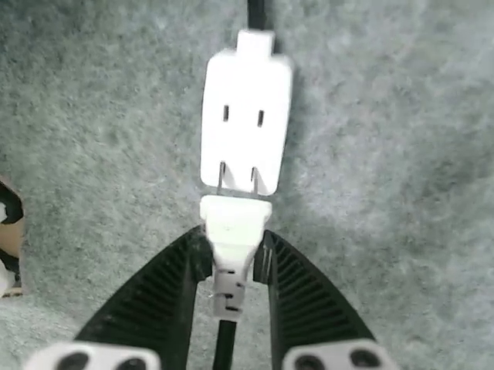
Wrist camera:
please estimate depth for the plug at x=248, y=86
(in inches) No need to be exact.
Its depth is about 5 inches.
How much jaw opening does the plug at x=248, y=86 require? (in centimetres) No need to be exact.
roughly 3 centimetres
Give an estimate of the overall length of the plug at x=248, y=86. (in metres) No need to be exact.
It's 0.06 metres long.
